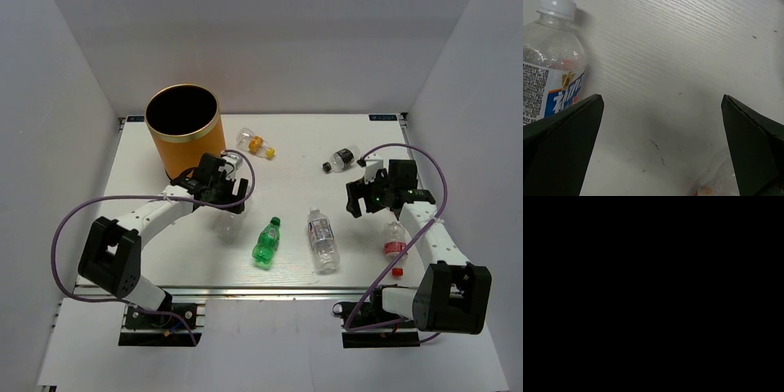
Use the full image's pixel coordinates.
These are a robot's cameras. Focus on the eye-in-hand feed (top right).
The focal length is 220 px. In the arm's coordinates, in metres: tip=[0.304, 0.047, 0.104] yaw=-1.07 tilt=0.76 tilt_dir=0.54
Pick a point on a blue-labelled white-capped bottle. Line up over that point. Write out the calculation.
Blue-labelled white-capped bottle: pixel (535, 72)
Spot straight below the gripper: (669, 79)
Error right in the image: about -0.108 m
Error up in the image: about 0.013 m
Image right, in the arm's axes = (cos(yaw), sin(yaw)) = (cos(-1.07), sin(-1.07)) = (0.480, -0.877)
Image up, in the arm's axes = (-sin(yaw), cos(yaw)) = (0.877, 0.480)
Move = error right * image right + error up * image up = -0.108 * (0.480, -0.877) + 0.013 * (0.877, 0.480) = (-0.040, 0.101) m
New position = tip + move = (0.304, 0.047) + (-0.040, 0.101) = (0.264, 0.148) m
Distance to move = sqrt((-0.040)^2 + 0.101^2) = 0.109 m
Lined up to begin with (within 0.02 m)? 0.109 >= 0.02, so no
